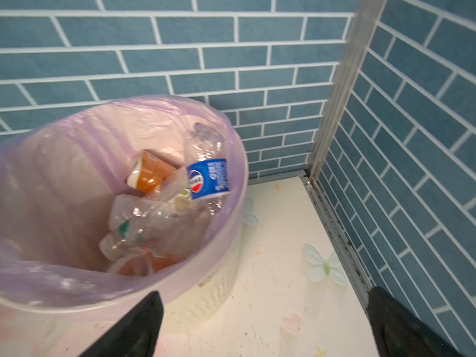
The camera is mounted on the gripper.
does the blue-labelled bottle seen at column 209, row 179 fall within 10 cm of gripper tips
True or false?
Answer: false
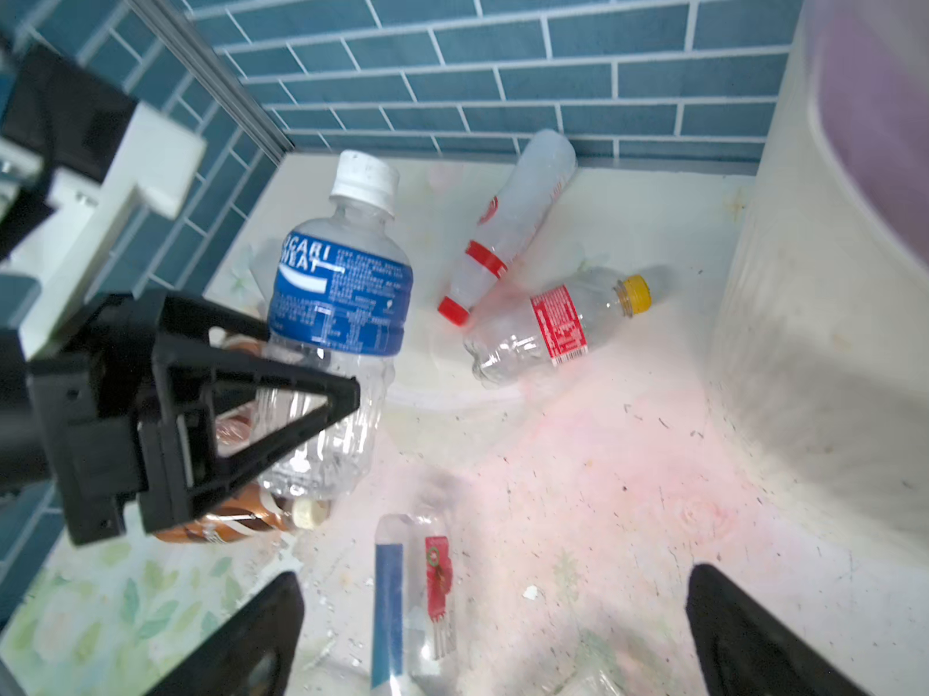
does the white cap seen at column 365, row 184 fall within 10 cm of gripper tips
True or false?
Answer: false
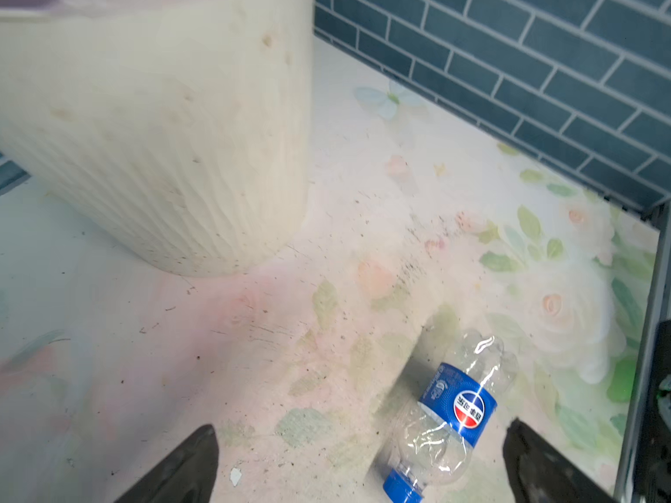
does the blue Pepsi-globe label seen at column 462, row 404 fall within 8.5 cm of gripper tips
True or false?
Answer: false
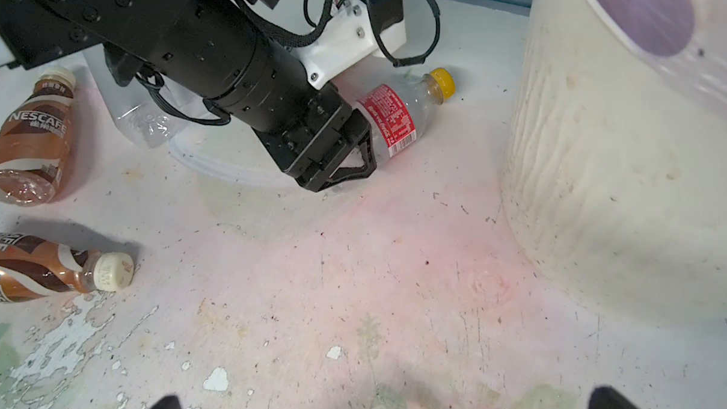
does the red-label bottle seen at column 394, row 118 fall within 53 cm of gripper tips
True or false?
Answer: true
